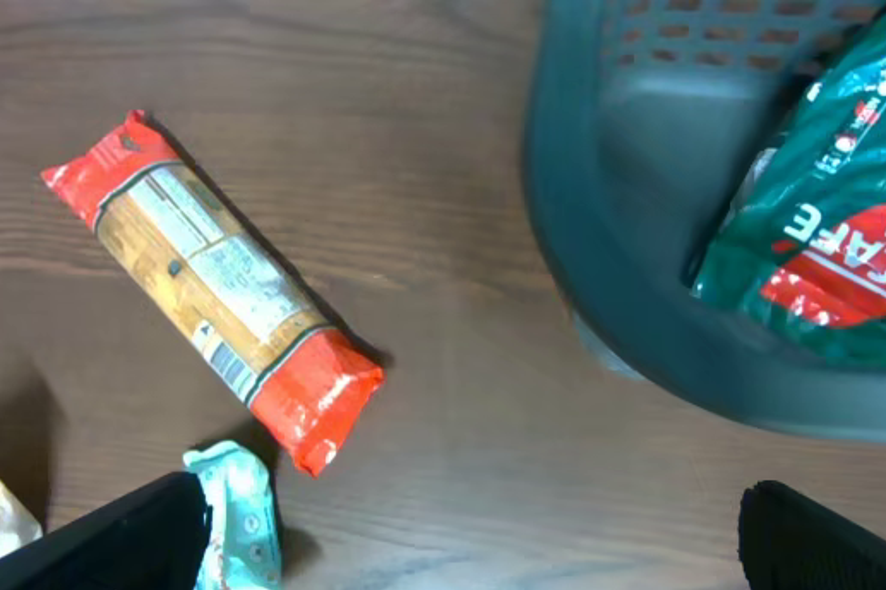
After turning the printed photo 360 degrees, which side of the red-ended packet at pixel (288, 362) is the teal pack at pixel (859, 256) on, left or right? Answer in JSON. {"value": "right"}
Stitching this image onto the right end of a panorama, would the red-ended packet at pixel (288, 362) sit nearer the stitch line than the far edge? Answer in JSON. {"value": "yes"}
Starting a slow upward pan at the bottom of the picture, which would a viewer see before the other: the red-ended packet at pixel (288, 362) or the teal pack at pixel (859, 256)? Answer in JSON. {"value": "the red-ended packet"}
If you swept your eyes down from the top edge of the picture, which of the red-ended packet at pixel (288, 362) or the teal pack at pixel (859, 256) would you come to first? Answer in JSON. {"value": "the teal pack"}
